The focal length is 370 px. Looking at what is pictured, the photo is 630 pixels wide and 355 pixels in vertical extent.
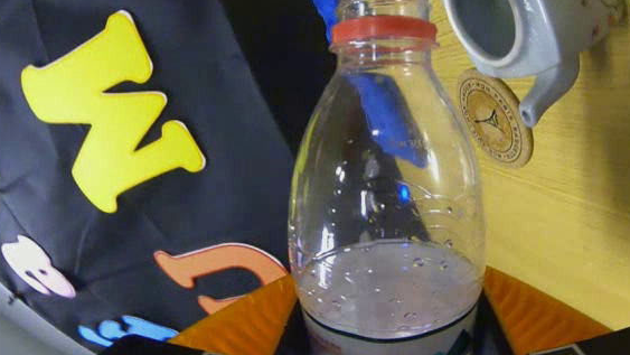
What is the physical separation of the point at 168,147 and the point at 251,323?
58.9cm

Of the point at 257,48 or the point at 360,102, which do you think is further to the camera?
the point at 257,48

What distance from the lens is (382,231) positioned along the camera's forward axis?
0.278ft

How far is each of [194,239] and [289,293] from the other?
646 mm

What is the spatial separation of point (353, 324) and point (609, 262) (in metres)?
0.299

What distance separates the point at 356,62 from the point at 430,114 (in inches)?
1.00

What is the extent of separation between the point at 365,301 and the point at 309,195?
35mm

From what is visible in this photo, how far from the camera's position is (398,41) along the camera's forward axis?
0.274ft

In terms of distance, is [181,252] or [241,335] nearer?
[241,335]

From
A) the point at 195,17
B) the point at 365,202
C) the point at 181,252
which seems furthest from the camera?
the point at 181,252

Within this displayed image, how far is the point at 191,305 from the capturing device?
79.6 cm

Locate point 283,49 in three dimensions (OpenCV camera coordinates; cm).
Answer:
(-6.1, -24.5, 57.5)

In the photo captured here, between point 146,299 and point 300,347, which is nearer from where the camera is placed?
point 300,347

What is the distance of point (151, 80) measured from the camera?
57.1 cm

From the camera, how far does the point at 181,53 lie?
1.830 ft

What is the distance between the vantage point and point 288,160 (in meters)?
0.652

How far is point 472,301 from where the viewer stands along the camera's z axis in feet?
0.304

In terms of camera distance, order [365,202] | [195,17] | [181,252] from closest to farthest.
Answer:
[365,202] < [195,17] < [181,252]

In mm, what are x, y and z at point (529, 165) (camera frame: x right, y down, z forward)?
(201, -7, 290)

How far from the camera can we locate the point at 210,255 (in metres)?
0.730

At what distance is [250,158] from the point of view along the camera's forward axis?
64.4cm

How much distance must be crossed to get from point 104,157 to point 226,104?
28.9cm

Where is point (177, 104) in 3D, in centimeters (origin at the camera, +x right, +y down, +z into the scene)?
(-25.3, -13.5, 59.4)
